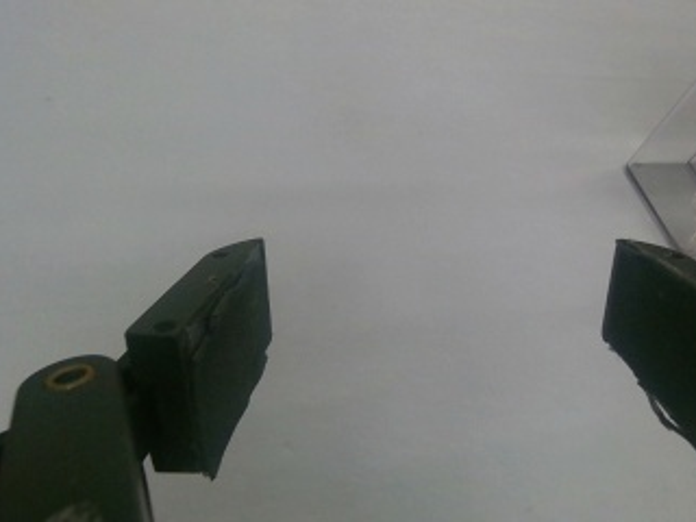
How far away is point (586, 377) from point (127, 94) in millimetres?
216

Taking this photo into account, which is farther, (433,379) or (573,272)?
(573,272)

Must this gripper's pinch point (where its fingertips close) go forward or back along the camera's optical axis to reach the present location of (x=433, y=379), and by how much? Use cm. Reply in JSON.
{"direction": "forward", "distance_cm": 4.4}

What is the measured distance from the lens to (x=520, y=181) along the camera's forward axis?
0.697ft

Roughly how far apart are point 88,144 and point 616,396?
0.22 m

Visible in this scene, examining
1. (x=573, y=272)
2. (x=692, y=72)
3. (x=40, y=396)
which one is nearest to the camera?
(x=40, y=396)

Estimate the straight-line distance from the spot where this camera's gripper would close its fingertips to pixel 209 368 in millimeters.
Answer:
58

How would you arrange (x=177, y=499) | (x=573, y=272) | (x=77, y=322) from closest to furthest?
1. (x=177, y=499)
2. (x=77, y=322)
3. (x=573, y=272)

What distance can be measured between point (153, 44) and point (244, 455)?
7.62 inches

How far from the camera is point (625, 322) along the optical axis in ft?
0.29

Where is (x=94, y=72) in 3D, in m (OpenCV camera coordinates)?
(-0.109, -0.082, 0.214)

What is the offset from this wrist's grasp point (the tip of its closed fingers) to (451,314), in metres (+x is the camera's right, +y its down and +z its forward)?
(0.018, 0.017, 0.059)

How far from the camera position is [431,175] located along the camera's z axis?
8.14 inches

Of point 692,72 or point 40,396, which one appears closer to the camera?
point 40,396

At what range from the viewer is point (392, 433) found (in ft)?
0.47

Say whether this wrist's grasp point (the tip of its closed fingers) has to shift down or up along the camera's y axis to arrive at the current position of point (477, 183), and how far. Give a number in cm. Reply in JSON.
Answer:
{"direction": "up", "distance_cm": 3.7}

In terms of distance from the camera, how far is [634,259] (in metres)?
0.09

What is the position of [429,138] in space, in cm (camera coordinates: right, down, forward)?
(3.9, -5.8, 22.0)

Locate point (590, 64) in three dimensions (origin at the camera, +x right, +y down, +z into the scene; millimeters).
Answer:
(151, -122, 280)

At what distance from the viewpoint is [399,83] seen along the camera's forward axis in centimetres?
24.0

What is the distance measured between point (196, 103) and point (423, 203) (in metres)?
0.11

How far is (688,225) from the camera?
0.665 ft

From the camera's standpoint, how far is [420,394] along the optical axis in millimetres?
151

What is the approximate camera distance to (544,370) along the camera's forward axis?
6.32 inches

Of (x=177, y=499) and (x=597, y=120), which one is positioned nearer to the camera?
(x=177, y=499)

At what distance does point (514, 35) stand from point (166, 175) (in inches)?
8.84

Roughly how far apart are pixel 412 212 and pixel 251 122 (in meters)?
0.08
